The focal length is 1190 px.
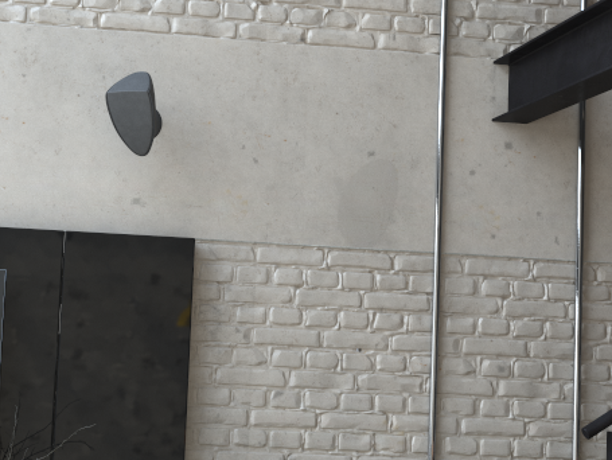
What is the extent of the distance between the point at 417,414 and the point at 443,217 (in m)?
0.77

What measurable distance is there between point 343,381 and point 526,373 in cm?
73

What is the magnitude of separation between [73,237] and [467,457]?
173 cm

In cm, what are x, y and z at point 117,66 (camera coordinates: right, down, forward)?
(-71, -62, 447)

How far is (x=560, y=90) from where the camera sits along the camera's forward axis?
4.18m

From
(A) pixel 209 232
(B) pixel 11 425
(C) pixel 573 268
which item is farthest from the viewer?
(C) pixel 573 268

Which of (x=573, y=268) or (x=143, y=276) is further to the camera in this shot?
(x=573, y=268)

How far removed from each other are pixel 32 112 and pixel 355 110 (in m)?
1.24

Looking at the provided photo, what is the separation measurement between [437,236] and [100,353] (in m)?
1.38

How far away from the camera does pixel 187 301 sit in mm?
4372

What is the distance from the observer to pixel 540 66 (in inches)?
178

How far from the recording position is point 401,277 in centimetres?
466

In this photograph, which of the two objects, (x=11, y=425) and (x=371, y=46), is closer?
(x=11, y=425)

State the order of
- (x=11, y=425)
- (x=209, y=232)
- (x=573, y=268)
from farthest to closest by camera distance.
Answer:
(x=573, y=268)
(x=209, y=232)
(x=11, y=425)

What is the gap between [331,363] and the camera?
15.0 ft

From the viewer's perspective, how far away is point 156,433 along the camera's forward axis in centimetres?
431

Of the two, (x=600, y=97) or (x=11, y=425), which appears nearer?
(x=11, y=425)

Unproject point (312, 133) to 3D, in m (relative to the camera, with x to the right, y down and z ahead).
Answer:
(0.02, -0.37, 4.62)

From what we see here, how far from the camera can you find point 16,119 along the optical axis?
14.3ft

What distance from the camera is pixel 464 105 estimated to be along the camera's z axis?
15.6ft

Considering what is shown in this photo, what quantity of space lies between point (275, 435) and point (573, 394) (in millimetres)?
1179

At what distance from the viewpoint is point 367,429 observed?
15.0 ft

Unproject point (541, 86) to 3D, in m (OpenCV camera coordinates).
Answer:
(0.86, -0.53, 4.50)
